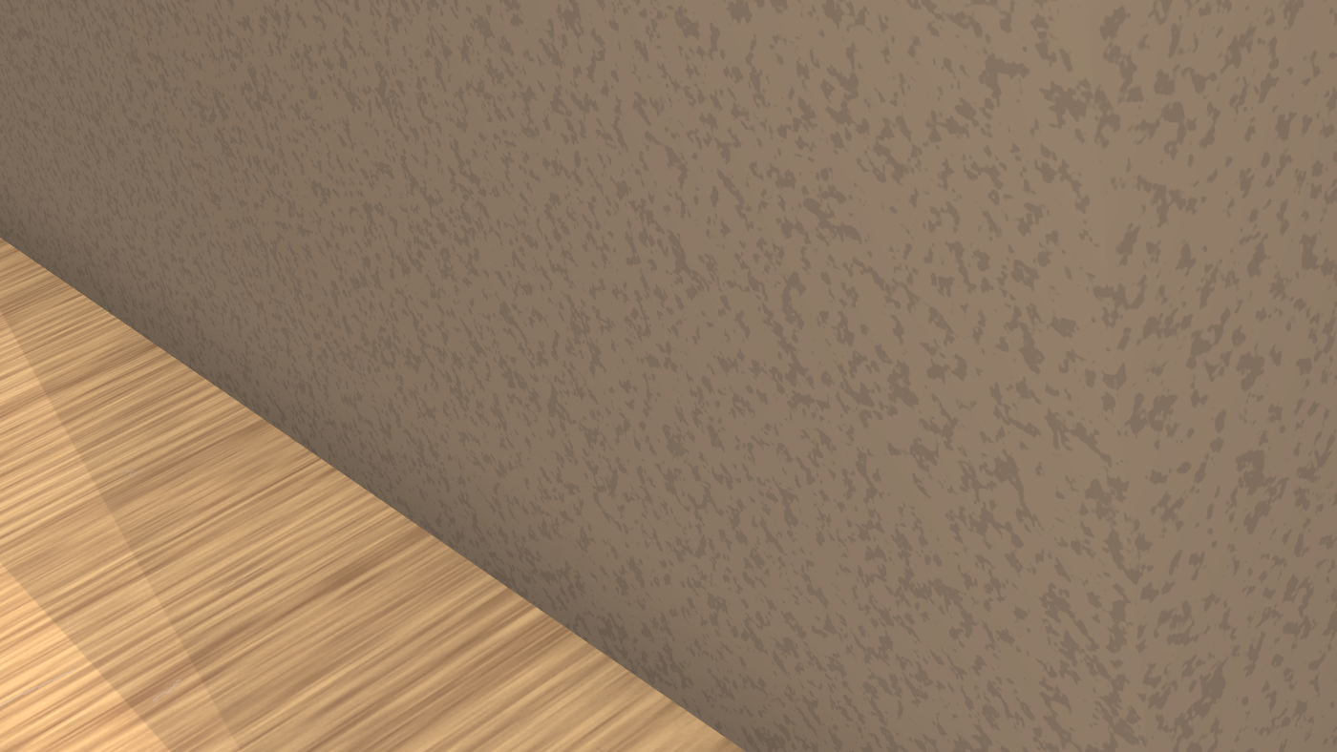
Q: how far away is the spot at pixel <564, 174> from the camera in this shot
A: Around 11.9 inches.
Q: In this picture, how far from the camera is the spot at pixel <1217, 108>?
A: Around 8.4 inches.
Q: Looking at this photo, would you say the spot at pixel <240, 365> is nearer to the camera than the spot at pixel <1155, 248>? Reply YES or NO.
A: NO
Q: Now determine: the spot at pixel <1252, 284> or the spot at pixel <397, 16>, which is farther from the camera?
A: Probably the spot at pixel <397, 16>.
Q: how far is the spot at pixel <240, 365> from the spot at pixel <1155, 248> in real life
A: Estimated: 12.8 inches.
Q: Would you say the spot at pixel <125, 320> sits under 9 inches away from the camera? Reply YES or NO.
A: NO
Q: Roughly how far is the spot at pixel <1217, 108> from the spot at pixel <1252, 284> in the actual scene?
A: Roughly 1.0 inches in a straight line.
